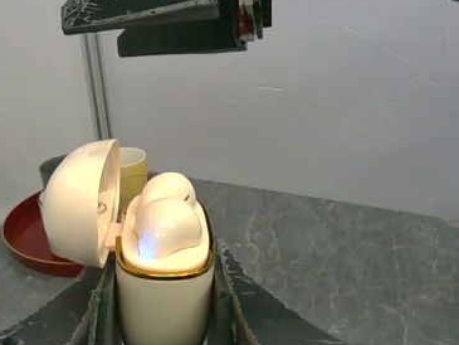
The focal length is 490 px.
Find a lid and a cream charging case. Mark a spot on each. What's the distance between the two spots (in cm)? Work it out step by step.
Lid: pixel (82, 200), depth ≈ 11.7 cm
Cream charging case: pixel (162, 294), depth ≈ 10.8 cm
Offset across the image ≈ 2.8 cm
Depth offset = 11.7 − 10.8 = 0.9 cm
Total distance = √(offset across the image² + depth offset²) = √(2.8² + 0.9²) = 2.9 cm
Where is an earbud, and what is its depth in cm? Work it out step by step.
Position in the image: (169, 228)
Edge pixels: (136, 235), (197, 217)
Size in the image = √((197 − 136)² + (235 − 217)²) = 64 px
Real size ≈ 1.5 cm
Depth = focal length × real size ÷ size in the image = 490 × 1.5 ÷ 64 = 11.5 cm
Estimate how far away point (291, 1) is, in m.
0.74
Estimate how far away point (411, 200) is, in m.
0.76
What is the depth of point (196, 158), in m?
0.94
